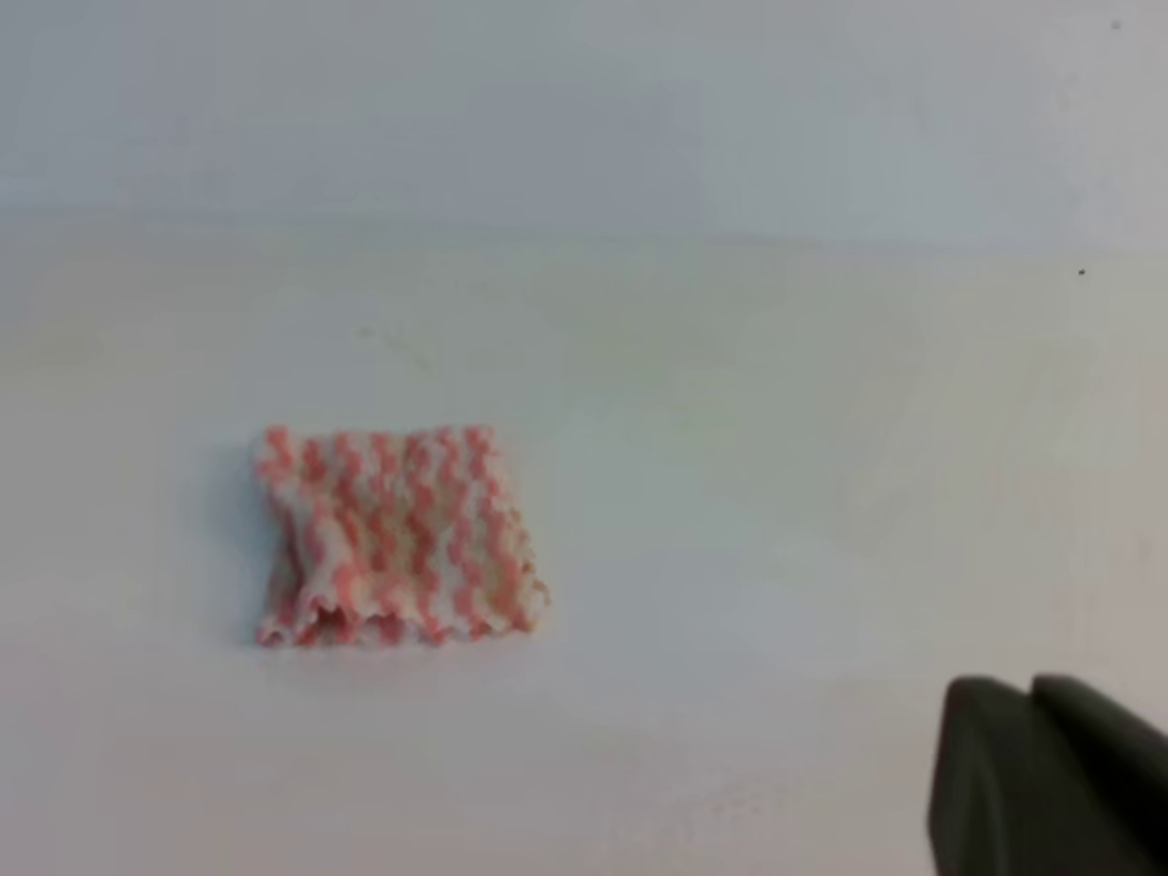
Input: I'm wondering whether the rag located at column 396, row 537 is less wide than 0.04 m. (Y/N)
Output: N
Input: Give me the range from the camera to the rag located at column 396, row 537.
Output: 40.2 cm
